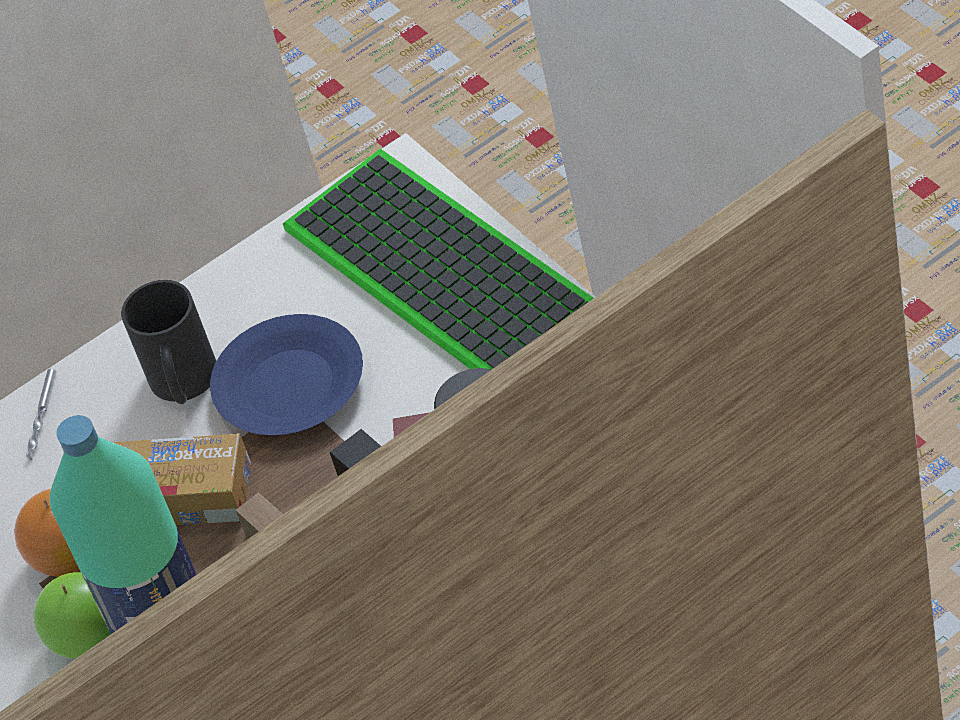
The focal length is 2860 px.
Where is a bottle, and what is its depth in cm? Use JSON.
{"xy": [116, 524], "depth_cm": 230.7}
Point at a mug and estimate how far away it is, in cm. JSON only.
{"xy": [169, 340], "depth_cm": 263.3}
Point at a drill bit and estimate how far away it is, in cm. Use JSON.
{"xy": [41, 410], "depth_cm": 271.1}
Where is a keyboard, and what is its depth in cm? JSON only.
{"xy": [434, 262], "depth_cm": 273.2}
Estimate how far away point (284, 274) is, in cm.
278.0
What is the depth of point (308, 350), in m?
2.703
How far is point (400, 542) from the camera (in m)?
1.950
